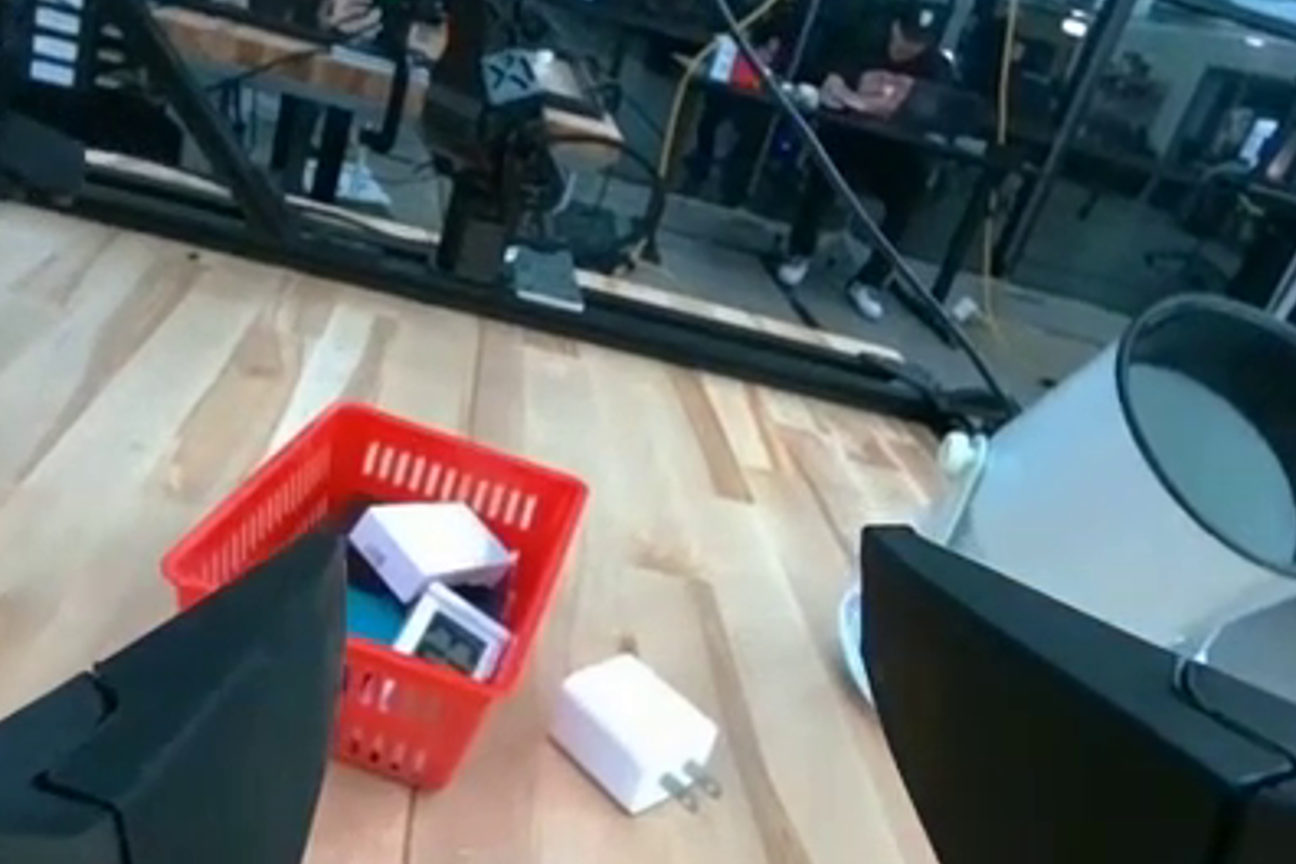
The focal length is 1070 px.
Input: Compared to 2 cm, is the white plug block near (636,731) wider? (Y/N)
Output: Y
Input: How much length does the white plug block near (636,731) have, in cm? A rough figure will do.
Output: 6 cm
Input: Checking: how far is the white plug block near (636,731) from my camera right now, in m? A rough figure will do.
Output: 0.35 m
